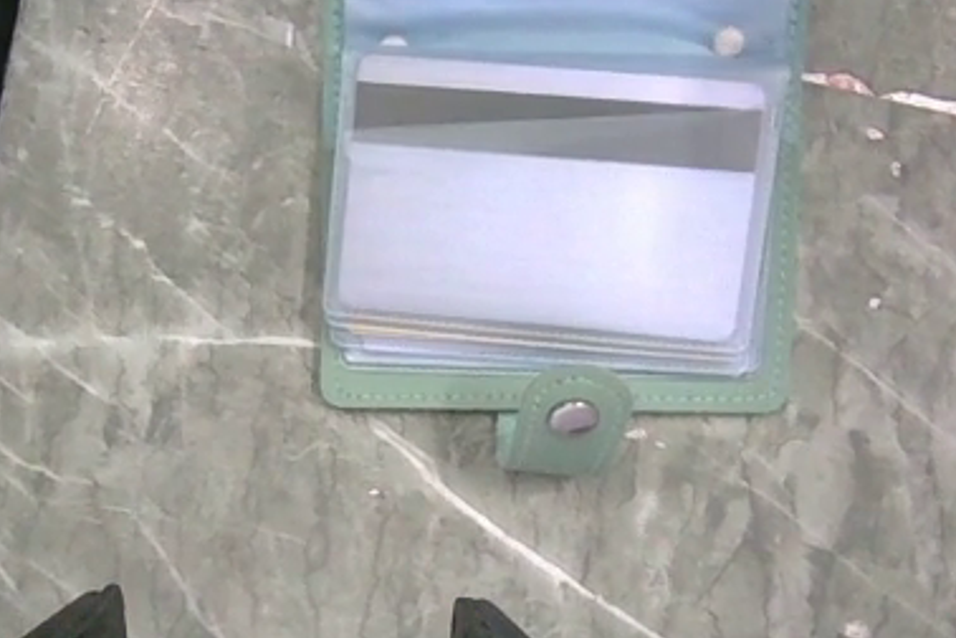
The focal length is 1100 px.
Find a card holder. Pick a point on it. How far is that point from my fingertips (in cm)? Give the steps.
Where the fingertips would meet: pixel (280, 624), depth ≈ 14.9 cm
Card holder: pixel (560, 21), depth ≈ 23.2 cm
Ahead = object depth - fingertip depth = 23.2 - 14.9 = 8.3 cm
Right of the fingertips ≈ 5.6 cm
Down from the fingertips ≈ -11.7 cm
Total distance = √(ahead² + right² + down²) = √(8.3² + 5.6² + (-11.7)²) = 15.4 cm
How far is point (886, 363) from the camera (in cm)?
24.3
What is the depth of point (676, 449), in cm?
25.1
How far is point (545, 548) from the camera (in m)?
0.26
